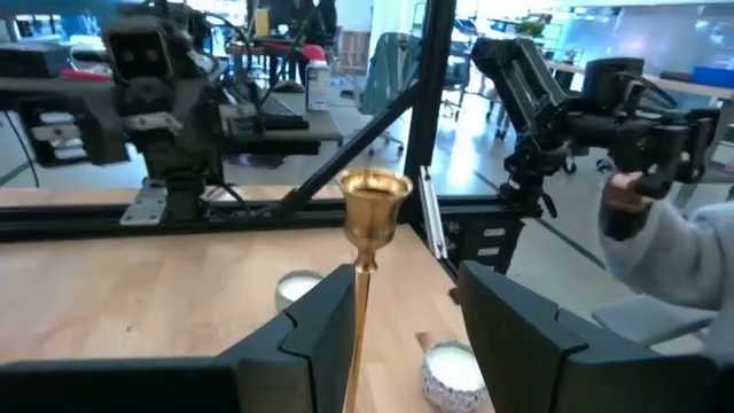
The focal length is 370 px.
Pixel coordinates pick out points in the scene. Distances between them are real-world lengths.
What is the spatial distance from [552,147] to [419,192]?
259 millimetres

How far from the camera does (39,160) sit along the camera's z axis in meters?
0.29

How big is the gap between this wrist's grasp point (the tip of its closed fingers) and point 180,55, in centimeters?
32.3

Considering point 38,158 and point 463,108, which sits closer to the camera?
point 38,158

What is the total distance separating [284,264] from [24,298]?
0.935ft

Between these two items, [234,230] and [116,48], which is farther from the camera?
[234,230]

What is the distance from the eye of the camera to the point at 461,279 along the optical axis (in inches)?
4.13

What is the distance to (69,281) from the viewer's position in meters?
0.44

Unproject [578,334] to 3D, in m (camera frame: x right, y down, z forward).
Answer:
(0.036, 0.021, 0.064)

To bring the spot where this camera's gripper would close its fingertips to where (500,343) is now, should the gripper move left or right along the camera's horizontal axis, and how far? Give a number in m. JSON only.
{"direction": "right", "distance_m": 0.018}

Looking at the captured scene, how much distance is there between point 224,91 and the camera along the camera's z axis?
0.34 m

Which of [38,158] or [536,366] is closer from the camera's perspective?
[536,366]

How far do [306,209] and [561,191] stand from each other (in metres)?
3.65

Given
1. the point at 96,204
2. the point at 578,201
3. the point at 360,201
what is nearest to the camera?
the point at 360,201

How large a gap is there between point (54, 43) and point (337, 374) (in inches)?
42.28

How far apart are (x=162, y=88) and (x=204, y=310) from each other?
239 mm

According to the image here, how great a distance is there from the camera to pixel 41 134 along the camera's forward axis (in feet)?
0.95

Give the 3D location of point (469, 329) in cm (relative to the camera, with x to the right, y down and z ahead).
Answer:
(2.6, 3.2, 9.8)

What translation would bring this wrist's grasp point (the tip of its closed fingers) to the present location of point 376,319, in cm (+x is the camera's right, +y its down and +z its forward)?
(-0.2, 10.8, 32.4)

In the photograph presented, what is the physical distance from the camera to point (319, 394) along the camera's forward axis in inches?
2.52

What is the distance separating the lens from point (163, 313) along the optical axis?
40.5cm

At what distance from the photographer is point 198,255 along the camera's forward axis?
513 millimetres

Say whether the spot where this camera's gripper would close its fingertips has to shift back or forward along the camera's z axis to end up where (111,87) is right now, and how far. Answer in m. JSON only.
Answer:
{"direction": "forward", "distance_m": 0.191}

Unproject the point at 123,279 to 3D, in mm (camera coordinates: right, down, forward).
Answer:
(-301, 84, 449)

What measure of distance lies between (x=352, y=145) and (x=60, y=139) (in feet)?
1.23

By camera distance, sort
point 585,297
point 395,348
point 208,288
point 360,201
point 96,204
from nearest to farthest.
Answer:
point 360,201 → point 395,348 → point 208,288 → point 96,204 → point 585,297

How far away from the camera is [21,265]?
453 millimetres
